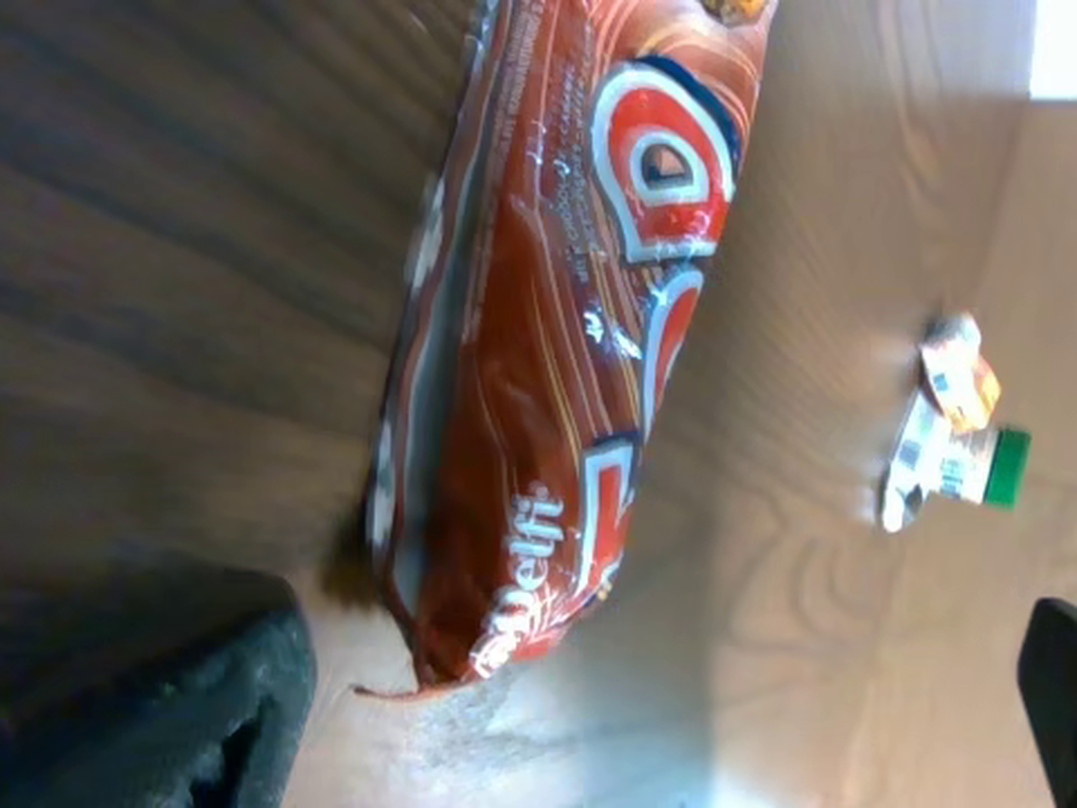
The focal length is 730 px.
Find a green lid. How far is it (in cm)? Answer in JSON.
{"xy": [1010, 450], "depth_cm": 58.7}
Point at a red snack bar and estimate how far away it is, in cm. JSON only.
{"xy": [606, 108], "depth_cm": 10.0}
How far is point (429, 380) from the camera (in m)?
0.10
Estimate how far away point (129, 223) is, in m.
0.07
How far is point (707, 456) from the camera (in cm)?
20.9
